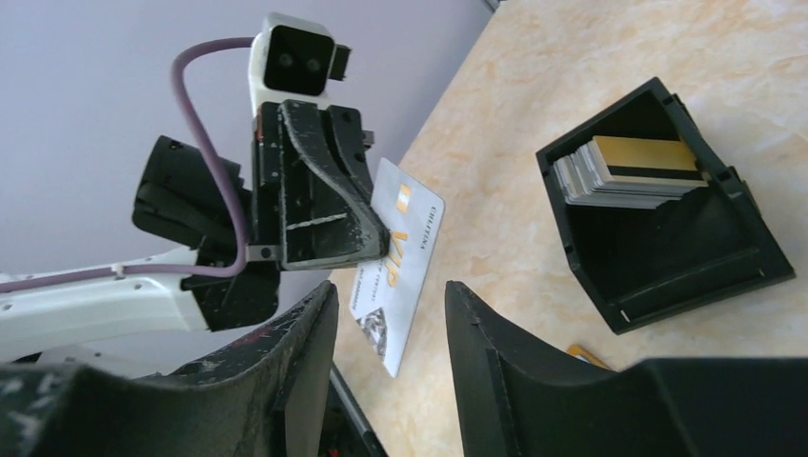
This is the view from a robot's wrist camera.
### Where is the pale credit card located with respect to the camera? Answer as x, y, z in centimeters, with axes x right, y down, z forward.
(0.2, -1.0, 16.7)

